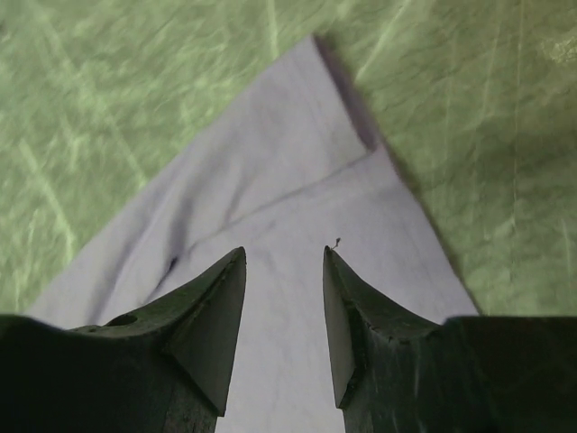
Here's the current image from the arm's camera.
the cloth at <291, 173> axial distance ahead of gripper ... 79 millimeters.
lateral move to align with the cloth at <291, 173> ... 2 millimeters right.
